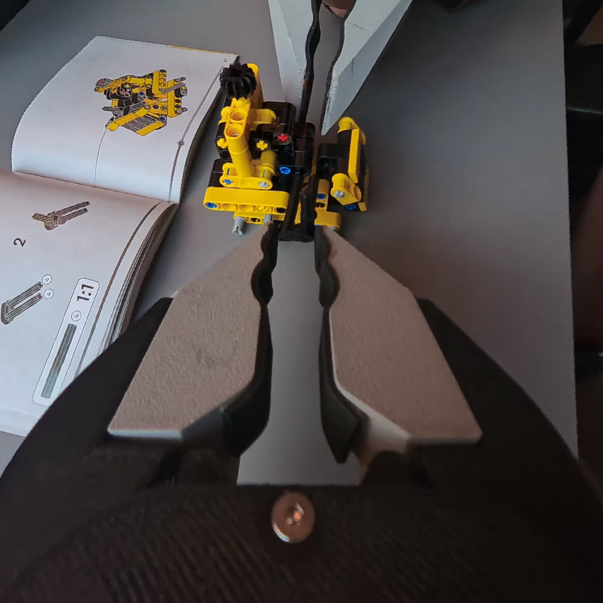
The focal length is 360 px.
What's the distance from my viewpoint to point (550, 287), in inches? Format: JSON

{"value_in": 7}

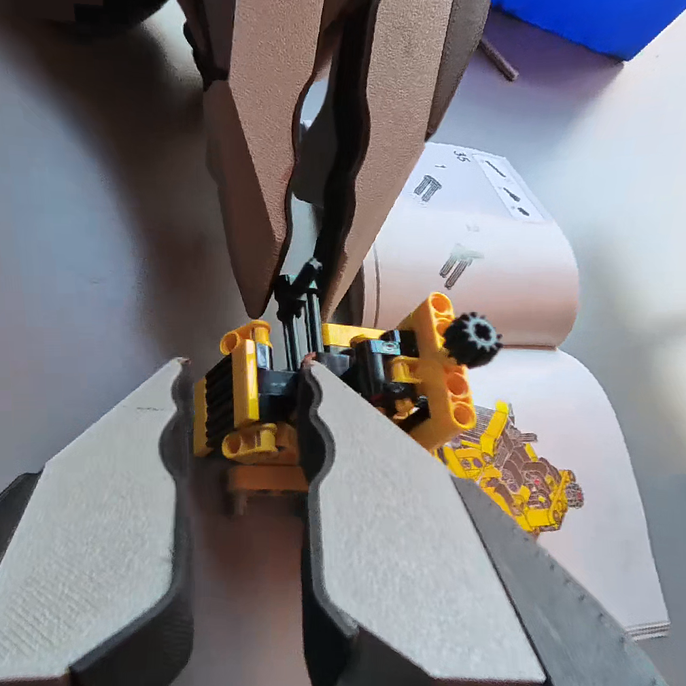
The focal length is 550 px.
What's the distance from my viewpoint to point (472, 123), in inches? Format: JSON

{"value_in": 13}

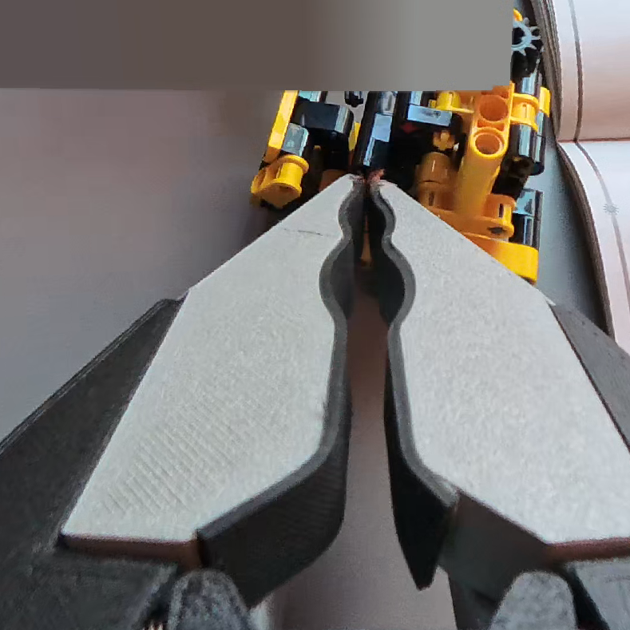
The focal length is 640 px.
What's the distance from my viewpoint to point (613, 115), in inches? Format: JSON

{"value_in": 7}

